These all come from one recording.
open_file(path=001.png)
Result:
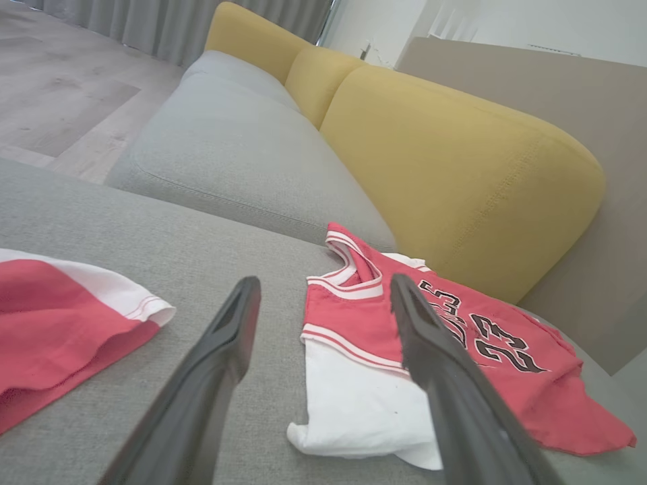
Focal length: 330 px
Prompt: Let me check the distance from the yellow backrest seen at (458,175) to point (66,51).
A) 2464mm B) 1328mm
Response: A

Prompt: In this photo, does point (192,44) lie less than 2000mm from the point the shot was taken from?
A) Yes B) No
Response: B

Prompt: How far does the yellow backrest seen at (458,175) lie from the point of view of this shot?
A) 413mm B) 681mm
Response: B

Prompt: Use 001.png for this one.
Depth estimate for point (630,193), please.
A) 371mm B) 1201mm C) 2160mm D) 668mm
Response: D

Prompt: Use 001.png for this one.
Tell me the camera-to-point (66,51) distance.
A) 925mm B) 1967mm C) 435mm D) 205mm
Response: B

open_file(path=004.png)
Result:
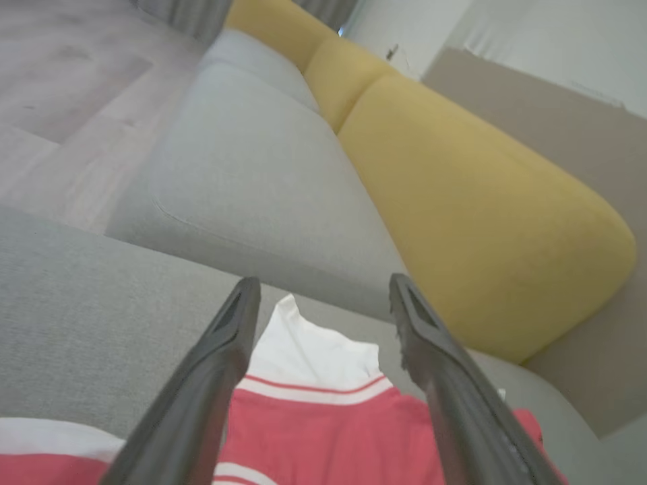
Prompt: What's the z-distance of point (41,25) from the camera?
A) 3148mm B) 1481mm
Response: B

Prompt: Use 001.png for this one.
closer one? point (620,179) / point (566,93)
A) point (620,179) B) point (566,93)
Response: A

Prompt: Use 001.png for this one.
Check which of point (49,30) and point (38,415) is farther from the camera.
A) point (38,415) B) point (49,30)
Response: B

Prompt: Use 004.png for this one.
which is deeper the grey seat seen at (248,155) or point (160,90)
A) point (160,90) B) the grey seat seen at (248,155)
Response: A

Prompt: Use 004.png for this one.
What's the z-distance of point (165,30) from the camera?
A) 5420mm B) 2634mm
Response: B

